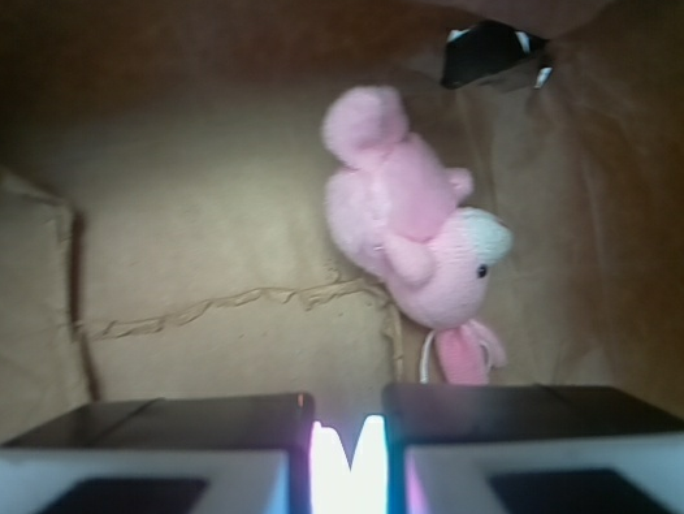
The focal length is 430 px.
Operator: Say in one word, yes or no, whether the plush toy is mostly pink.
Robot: Yes
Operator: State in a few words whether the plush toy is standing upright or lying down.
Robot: Lying down
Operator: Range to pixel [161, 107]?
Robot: 14.5 centimeters
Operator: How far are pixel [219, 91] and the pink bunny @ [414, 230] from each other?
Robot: 8.4 centimeters
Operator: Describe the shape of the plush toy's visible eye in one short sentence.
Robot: The eye is small and round.
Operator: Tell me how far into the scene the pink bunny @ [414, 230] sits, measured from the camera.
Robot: 12.4 centimeters
